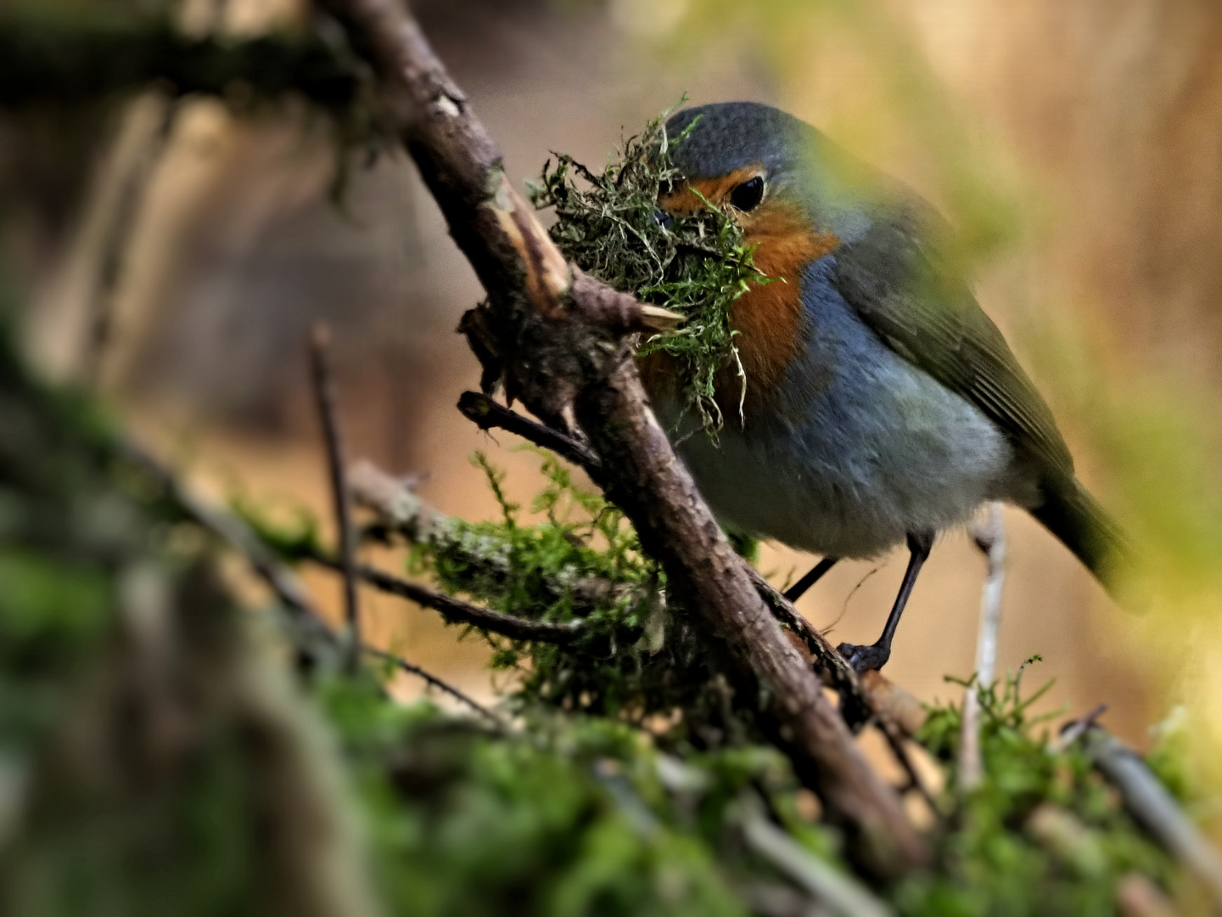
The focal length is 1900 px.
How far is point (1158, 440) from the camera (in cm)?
23.4
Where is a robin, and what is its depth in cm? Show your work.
Location: (860, 367)
Edge pixels: (708, 108), (1098, 572)
Span in the image = sqrt((1098 - 708)^2 + (572 - 108)^2) = 606 px
Actual span ≈ 12.9 cm
Depth = focal length * actual span / span in the image = 1900 * 12.9 / 606 = 40.4 cm
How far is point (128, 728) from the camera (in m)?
0.214
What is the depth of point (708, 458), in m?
0.390
